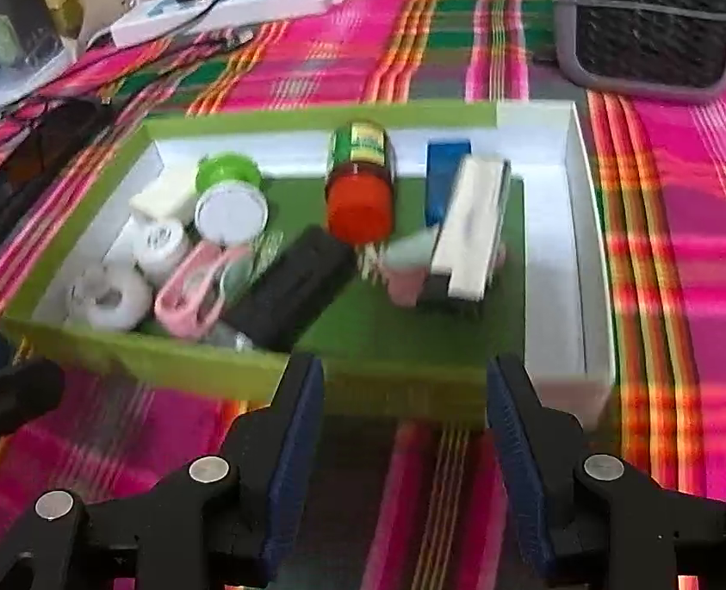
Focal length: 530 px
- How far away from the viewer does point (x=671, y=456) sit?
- 14.8 cm
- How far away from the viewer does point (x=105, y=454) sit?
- 18.8 cm
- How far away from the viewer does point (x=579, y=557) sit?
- 6.7 cm
